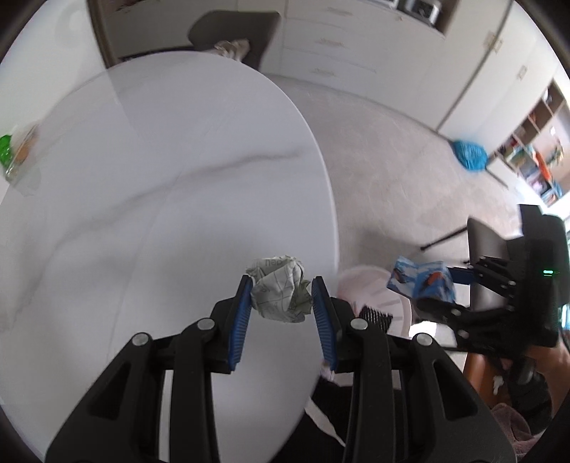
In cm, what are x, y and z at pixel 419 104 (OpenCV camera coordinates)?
(123.0, -113.9, 142.1)

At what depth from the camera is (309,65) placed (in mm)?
1458

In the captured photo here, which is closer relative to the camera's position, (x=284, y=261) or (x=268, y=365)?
(x=284, y=261)

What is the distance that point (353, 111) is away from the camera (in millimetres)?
1535

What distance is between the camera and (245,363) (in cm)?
19.1

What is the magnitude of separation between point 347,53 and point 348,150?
2.878 feet

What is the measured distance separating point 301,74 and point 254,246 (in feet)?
6.378

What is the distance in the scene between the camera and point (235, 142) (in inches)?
11.60

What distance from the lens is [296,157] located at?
0.960ft

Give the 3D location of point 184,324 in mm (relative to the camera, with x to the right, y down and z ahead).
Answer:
(-101, 97, 199)

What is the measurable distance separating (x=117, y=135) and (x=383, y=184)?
136.8cm

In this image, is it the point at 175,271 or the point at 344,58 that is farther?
the point at 344,58

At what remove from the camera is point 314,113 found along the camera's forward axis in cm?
146.1

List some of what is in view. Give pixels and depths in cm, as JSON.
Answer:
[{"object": "white table", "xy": [143, 214], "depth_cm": 24.0}, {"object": "pale bin", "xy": [371, 289], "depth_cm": 55.3}]

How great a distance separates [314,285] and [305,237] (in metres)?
0.135

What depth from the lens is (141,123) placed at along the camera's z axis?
0.304m

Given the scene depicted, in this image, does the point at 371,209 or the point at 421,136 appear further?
the point at 421,136

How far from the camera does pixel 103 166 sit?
26.4 centimetres
